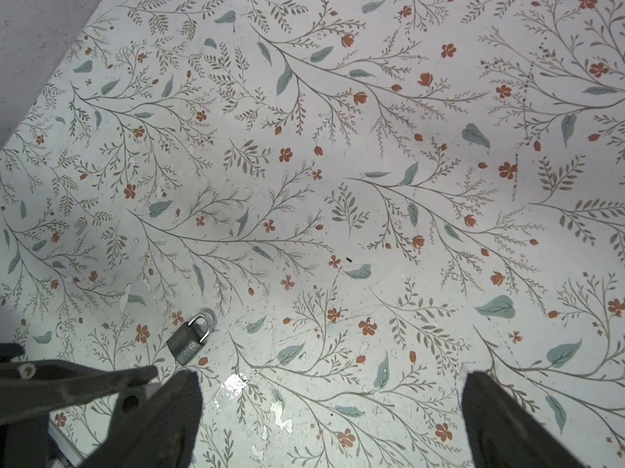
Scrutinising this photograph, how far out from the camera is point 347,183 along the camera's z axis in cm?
34.1

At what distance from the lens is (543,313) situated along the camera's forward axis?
0.277 meters

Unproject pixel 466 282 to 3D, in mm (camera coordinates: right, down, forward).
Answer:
(147, 43, 297)

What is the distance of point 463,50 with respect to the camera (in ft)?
1.072

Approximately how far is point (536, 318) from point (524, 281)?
0.031 meters

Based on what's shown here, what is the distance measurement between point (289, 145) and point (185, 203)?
142mm

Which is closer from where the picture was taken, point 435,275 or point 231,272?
point 435,275

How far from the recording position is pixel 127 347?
1.251 feet

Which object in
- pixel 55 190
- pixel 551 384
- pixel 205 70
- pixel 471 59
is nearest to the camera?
pixel 551 384

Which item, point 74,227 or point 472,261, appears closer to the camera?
point 472,261

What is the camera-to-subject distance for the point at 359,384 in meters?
0.311

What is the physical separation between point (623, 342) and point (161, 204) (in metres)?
0.485

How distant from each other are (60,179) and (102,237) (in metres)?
0.110

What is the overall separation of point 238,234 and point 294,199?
2.92 inches

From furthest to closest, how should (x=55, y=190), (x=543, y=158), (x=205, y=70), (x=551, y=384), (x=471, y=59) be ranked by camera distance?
(x=55, y=190) > (x=205, y=70) > (x=471, y=59) > (x=543, y=158) > (x=551, y=384)

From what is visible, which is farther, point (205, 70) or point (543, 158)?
point (205, 70)

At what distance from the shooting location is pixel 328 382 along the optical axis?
1.044 feet

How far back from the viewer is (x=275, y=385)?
0.331 m

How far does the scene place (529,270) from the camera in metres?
0.284

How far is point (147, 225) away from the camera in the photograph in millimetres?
399

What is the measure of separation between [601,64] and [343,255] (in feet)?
1.039

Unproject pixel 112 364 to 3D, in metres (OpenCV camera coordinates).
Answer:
(-0.224, 0.137, 0.383)

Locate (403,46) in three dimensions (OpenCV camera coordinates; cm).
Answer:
(10.5, -20.4, 34.6)
